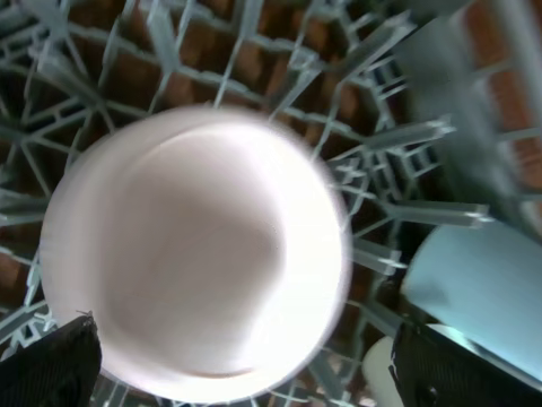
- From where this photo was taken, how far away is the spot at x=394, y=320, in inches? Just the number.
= 9.3
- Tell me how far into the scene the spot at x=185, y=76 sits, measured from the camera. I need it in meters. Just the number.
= 0.245
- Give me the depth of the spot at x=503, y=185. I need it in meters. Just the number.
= 0.240
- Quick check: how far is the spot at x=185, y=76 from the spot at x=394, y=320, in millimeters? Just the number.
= 210
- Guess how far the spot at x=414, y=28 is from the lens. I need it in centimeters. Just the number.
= 24.7
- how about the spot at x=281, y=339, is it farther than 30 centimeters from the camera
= no
